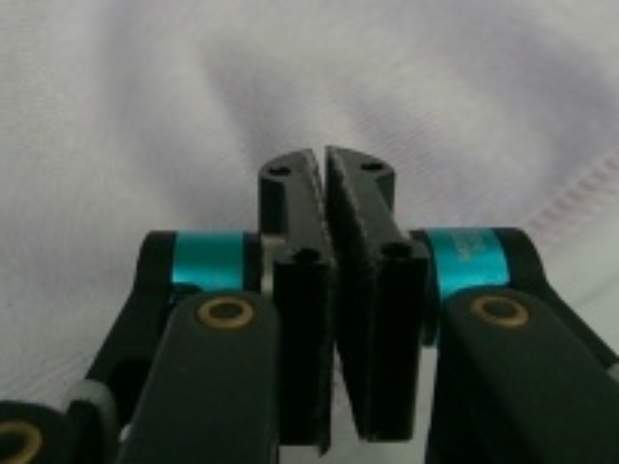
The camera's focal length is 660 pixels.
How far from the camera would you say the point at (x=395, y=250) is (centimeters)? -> About 8.2 centimeters from the camera.
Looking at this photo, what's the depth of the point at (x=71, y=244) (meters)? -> About 0.113 meters from the camera.
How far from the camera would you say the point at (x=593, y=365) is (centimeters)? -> The point at (x=593, y=365) sits about 6.5 centimeters away.
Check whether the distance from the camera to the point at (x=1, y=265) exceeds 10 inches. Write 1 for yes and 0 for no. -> 0
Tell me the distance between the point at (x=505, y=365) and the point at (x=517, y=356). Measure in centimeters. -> Somewhere around 0.2 centimeters.
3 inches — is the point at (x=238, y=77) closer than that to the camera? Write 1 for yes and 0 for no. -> 0
